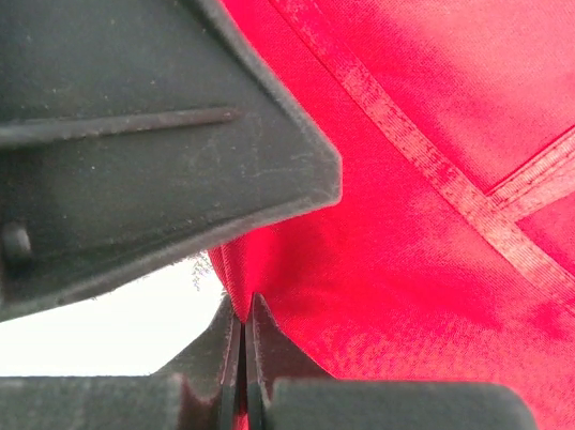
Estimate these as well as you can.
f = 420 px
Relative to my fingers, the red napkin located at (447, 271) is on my right.
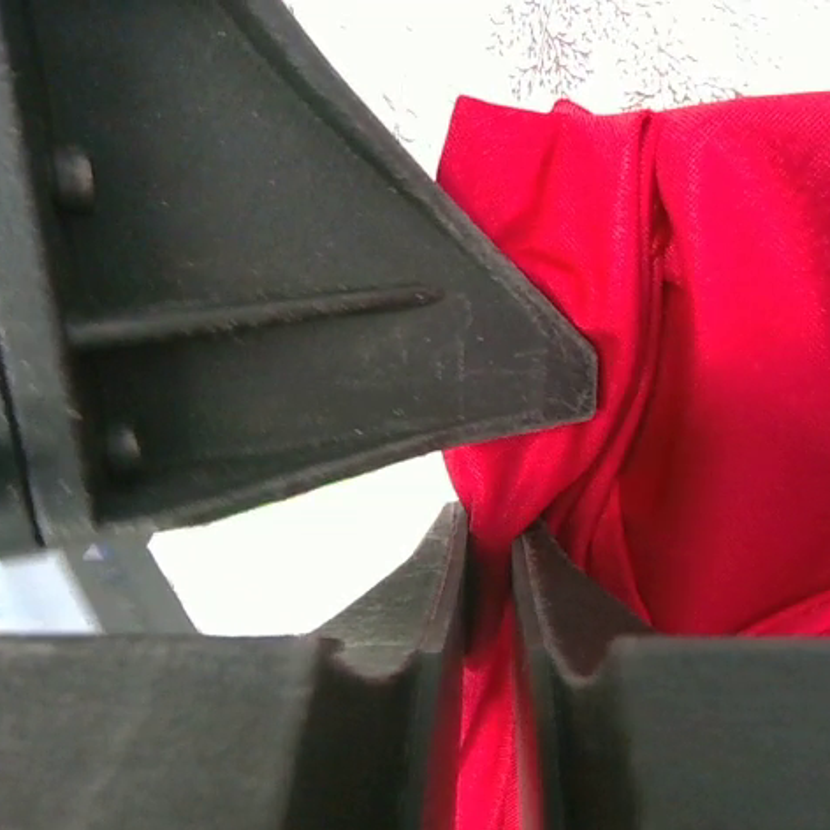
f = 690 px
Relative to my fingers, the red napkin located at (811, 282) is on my right.
